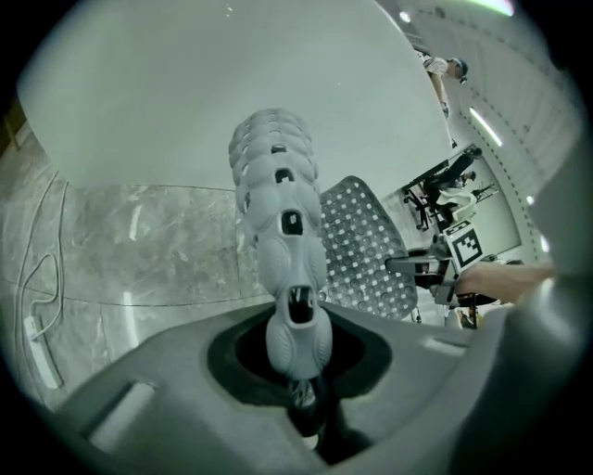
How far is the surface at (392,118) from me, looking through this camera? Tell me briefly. Measured from the camera, the surface at (392,118) is 0.257 m away.
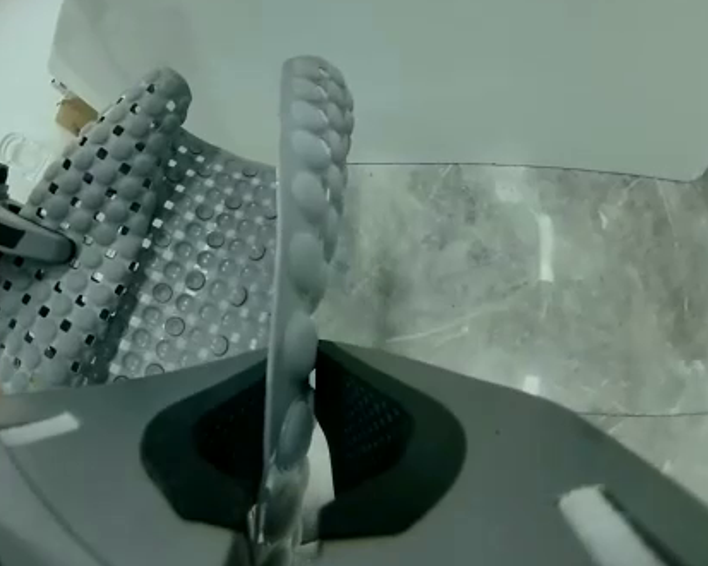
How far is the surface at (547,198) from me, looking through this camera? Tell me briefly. Measured from the camera, the surface at (547,198) is 0.318 m away.
